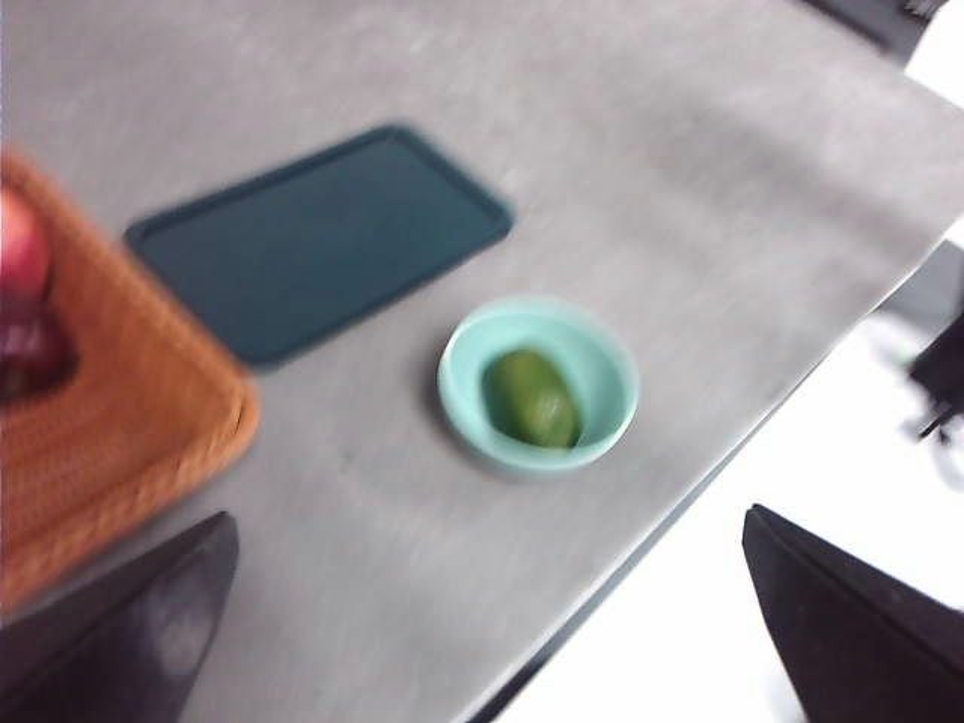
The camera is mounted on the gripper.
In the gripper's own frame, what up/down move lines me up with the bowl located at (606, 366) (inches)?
3.5 in down
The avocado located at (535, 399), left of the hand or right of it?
right
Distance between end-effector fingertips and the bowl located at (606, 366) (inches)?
about 13.3 in
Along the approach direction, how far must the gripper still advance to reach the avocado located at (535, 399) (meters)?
about 0.291 m
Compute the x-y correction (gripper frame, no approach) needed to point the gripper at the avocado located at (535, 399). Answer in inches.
1.0 in to the right / 4.0 in down
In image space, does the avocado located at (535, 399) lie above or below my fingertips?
above
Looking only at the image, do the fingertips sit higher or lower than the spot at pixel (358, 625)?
higher
